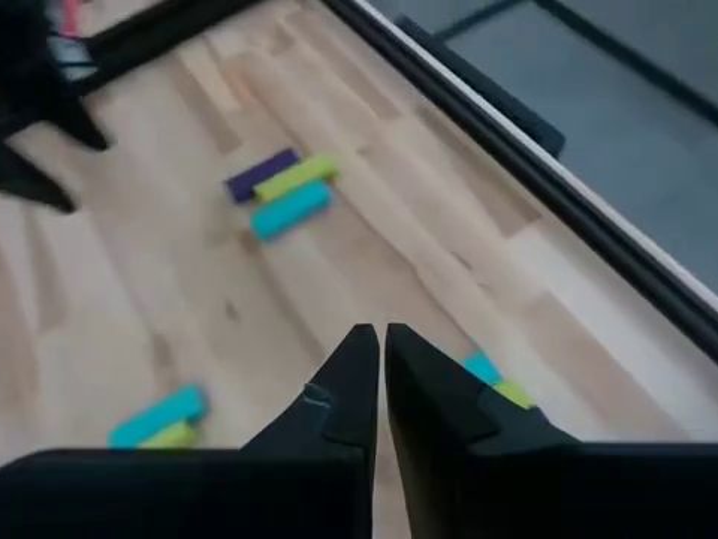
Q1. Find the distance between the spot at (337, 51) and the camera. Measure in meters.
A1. 0.555 m

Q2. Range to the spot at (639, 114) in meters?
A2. 1.508 m

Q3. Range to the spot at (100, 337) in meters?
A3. 0.422 m

